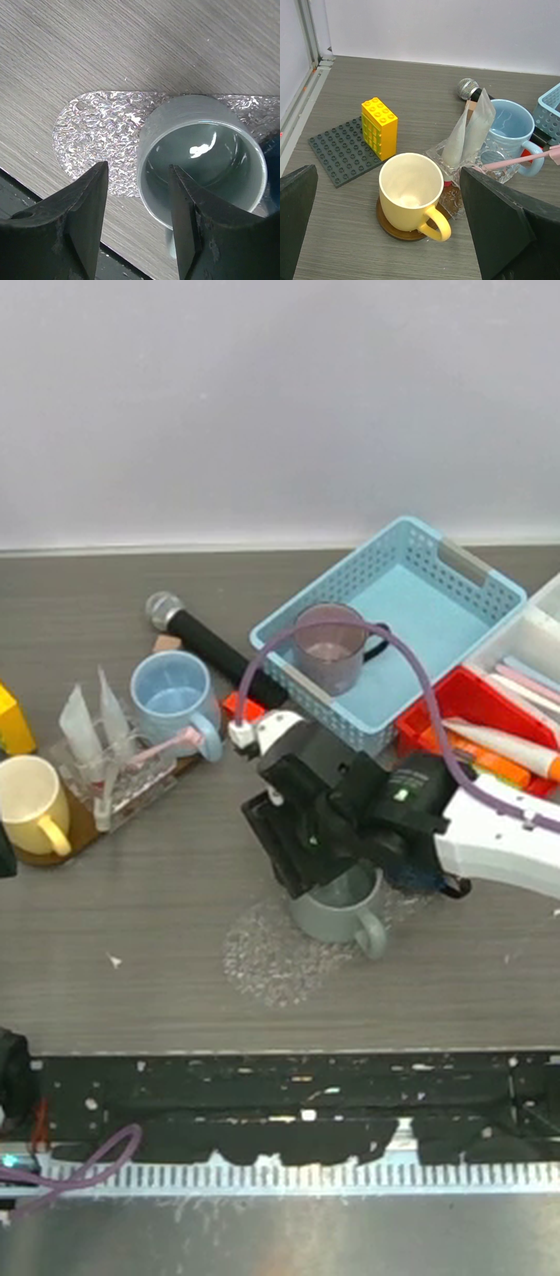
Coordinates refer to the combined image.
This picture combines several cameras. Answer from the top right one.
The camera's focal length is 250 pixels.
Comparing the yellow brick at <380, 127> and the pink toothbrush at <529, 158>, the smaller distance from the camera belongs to the pink toothbrush.
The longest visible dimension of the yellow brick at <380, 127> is eleven centimetres.
